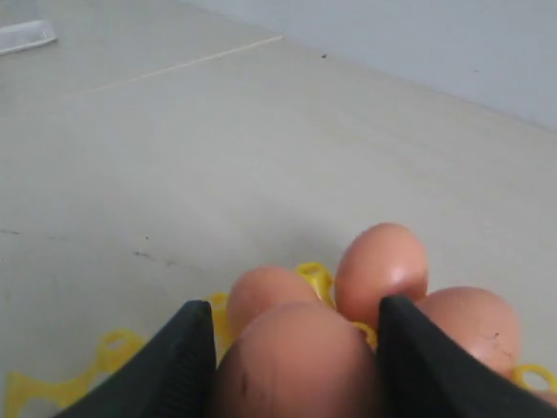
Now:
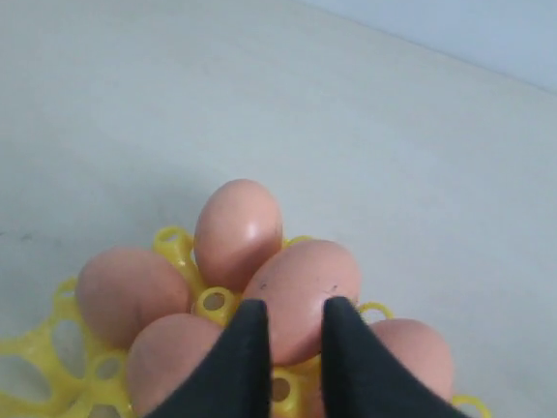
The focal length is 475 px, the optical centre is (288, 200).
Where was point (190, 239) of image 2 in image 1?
[331, 276]
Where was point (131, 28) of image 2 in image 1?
[276, 102]
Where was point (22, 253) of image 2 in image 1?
[165, 276]
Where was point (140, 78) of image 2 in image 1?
[282, 142]
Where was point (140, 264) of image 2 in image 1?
[291, 284]
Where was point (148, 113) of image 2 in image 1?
[286, 171]
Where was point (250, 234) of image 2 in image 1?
[397, 275]
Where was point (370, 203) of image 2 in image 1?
[513, 278]
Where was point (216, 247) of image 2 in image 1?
[361, 283]
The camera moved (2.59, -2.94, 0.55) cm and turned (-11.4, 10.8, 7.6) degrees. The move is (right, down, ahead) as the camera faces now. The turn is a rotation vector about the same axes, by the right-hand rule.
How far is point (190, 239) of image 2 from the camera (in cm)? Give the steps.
In image 1: (331, 276)
Lens distortion: small
Corrected for the turn = (331, 276) rotated by (11.4, -10.8, -7.6) degrees = (245, 180)
Parallax in y = 180 - 239 = -59 px
Pixels from centre = 180 - 200 = -20 px
Depth = (focal length * move down - pixels from centre * move ahead) / parallax = (475 * (-2.94) - (-20) * 0.55) / (-59) = (-1396.5 - (-11)) / (-59) = -1385.5 / (-59) = 23.5 cm
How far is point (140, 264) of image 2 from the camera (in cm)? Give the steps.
In image 1: (291, 284)
Lens distortion: small
Corrected for the turn = (291, 284) rotated by (11.4, -10.8, -7.6) degrees = (206, 194)
Parallax in y = 194 - 264 = -70 px
Pixels from centre = 194 - 200 = -6 px
Depth = (focal length * move down - pixels from centre * move ahead) / parallax = (475 * (-2.94) - (-6) * 0.55) / (-70) = (-1396.5 - (-3.3)) / (-70) = -1393.2 / (-70) = 19.9 cm
